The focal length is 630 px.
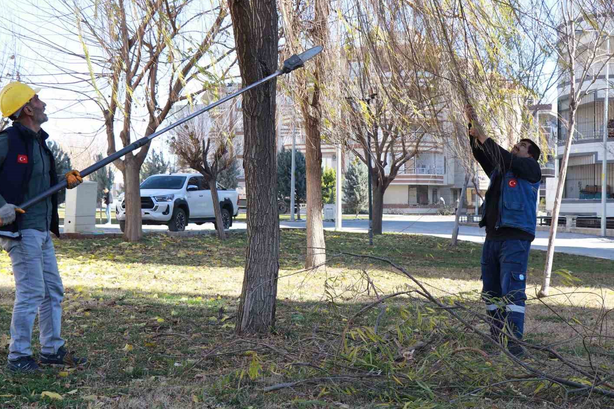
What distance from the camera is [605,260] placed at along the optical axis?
16362mm

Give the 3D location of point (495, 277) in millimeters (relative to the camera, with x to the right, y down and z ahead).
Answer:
(1650, 640, 5499)

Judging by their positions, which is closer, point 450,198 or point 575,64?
point 575,64

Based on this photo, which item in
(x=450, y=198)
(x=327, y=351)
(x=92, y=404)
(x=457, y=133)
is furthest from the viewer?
(x=450, y=198)

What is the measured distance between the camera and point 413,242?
1971cm

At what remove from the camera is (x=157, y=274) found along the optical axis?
10.1 meters

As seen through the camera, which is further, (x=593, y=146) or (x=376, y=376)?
(x=593, y=146)

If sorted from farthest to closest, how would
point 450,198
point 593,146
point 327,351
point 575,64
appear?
point 450,198 > point 593,146 > point 575,64 > point 327,351

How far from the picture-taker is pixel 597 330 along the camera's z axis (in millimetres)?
6348

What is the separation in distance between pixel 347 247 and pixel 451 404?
1281 centimetres

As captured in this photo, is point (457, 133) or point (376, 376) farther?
point (457, 133)

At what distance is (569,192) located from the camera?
38891mm

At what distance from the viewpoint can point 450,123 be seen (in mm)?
5606

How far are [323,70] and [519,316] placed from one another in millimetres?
4244

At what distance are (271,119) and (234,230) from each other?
575 inches

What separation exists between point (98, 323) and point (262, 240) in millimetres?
1795

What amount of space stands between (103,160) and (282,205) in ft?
127

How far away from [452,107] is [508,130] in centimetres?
305

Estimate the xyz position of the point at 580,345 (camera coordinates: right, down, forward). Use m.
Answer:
(2.43, 1.25, 5.59)

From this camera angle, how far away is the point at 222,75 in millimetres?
7010

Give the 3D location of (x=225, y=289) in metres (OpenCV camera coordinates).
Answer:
(-1.11, 1.16, 8.63)

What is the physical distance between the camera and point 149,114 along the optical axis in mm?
13059

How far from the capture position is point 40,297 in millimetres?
4387
